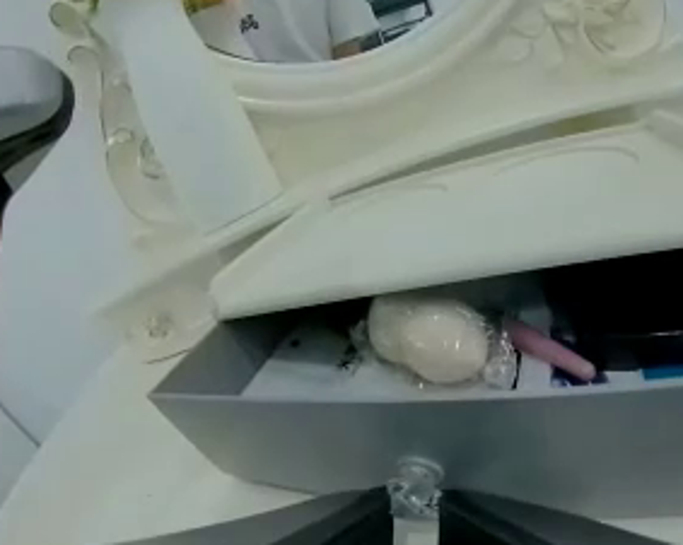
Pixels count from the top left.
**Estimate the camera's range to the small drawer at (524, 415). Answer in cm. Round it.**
8cm

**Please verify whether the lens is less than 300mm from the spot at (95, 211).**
no

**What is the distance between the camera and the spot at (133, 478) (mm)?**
214mm

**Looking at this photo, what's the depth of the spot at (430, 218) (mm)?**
170mm

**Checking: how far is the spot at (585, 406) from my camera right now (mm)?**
74mm

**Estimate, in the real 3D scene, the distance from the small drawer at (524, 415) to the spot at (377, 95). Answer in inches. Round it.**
14in

